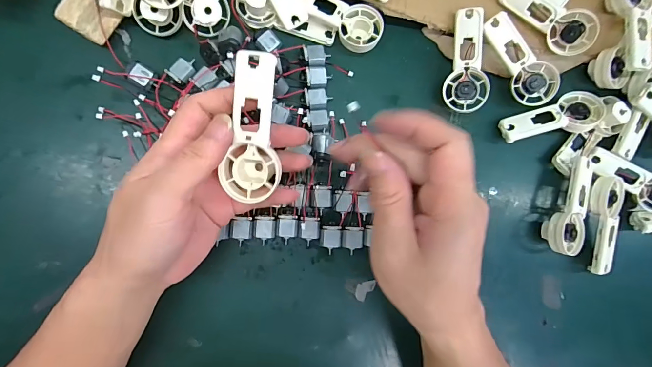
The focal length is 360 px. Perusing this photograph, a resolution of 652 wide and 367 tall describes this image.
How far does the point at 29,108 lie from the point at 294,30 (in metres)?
0.237

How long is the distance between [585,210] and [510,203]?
0.206 feet

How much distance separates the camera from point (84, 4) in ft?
1.009

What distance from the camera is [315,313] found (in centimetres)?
33.0

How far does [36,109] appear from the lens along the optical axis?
31.0cm

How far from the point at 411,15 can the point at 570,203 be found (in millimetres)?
229

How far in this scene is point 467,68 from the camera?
33.3 centimetres

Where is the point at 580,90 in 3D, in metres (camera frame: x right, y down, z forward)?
(0.255, -0.094, 0.363)

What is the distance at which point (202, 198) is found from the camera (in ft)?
0.812

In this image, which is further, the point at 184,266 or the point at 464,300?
the point at 184,266

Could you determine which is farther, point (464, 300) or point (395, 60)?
point (395, 60)

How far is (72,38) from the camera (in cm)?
31.3

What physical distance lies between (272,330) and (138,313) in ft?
0.417

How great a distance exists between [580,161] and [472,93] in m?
0.124

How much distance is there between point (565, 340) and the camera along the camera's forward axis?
14.16 inches

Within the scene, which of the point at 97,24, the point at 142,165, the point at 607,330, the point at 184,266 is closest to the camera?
the point at 142,165

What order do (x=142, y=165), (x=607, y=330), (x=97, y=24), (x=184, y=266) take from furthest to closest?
1. (x=607, y=330)
2. (x=97, y=24)
3. (x=184, y=266)
4. (x=142, y=165)

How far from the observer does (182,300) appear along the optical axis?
31.0 cm

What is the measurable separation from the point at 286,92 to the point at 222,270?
0.168 m

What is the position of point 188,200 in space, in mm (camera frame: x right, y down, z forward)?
(-78, 10, 205)

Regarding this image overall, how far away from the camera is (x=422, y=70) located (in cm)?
35.4

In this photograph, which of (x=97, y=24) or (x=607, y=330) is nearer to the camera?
(x=97, y=24)

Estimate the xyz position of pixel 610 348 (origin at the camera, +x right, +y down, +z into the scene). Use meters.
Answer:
(0.291, 0.169, 0.371)
